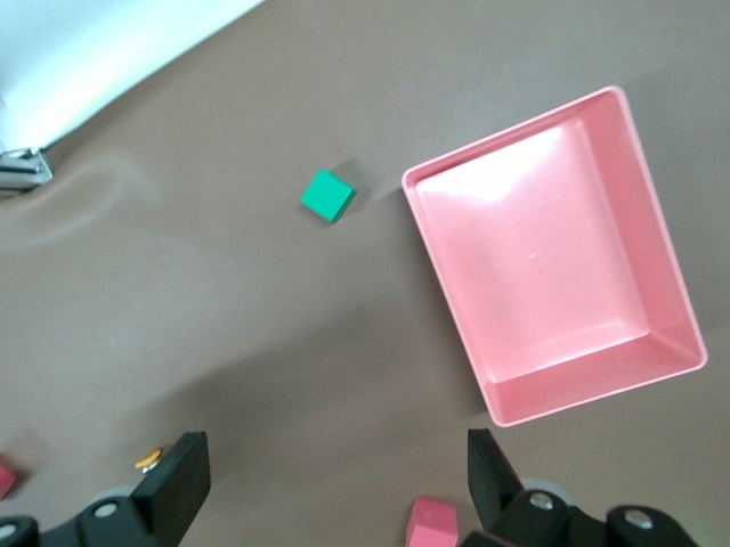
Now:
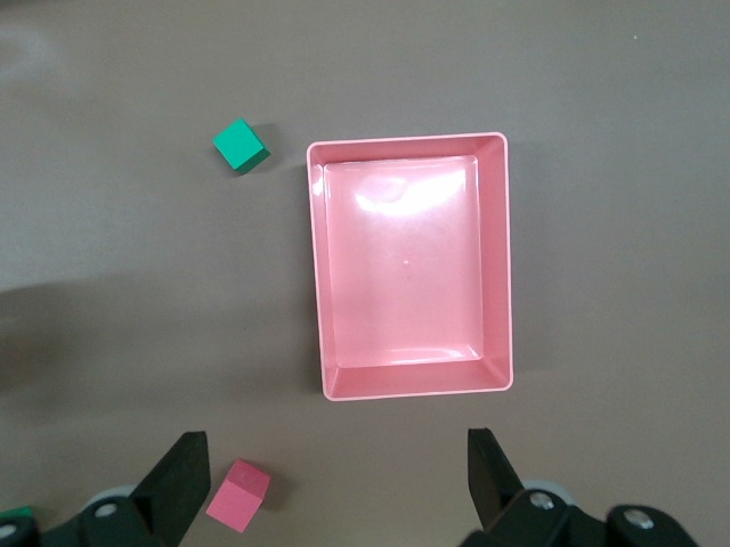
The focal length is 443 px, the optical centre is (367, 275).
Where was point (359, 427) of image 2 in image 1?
[533, 438]
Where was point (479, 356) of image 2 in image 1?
[645, 331]
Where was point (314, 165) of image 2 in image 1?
[410, 190]
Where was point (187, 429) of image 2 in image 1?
[362, 479]
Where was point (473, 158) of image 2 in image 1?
[576, 121]
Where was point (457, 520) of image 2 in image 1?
[672, 511]
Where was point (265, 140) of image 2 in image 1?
[349, 180]
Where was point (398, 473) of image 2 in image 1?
[589, 475]
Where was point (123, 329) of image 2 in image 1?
[273, 402]
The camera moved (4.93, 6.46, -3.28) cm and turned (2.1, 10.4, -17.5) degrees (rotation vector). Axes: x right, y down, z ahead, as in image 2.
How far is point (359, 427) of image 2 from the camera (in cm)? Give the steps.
Match in image 1: (533, 438)
Lens distortion: small
Without the rotation = (533, 438) rotated by (-2.1, -10.4, 17.5) degrees = (393, 479)
Disparity in y = 479 - 427 = 52 px
Pixels from centre = 479 - 275 = 204 px
Depth = (focal length · move down - pixels from centre · move ahead) / disparity = (443 · 6.46 - 204 · (-3.28)) / 52 = (2861.78 - (-669.12)) / 52 = 3530.9 / 52 = 67.9 cm
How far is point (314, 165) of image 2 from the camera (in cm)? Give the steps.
Match in image 1: (410, 190)
Lens distortion: small
Without the rotation = (410, 190) rotated by (-2.1, -10.4, 17.5) degrees = (351, 211)
Disparity in y = 211 - 165 = 46 px
Pixels from centre = 211 - 275 = -64 px
Depth = (focal length · move down - pixels from centre · move ahead) / disparity = (443 · 6.46 - (-64) · (-3.28)) / 46 = (2861.78 - 209.92) / 46 = 2651.86 / 46 = 57.6 cm
